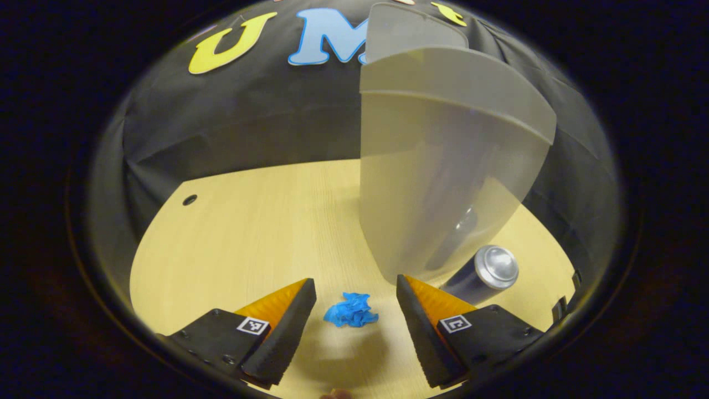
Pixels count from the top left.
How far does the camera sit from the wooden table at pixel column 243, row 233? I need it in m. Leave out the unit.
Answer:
0.295
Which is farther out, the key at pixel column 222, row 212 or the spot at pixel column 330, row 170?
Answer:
not in the image
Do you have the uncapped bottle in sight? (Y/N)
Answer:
N
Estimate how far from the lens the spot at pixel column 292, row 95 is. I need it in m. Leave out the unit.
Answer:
0.363
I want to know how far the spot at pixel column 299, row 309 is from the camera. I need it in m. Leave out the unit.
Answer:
0.095
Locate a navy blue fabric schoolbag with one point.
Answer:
navy blue fabric schoolbag not found
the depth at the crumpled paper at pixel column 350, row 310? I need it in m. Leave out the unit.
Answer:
0.191
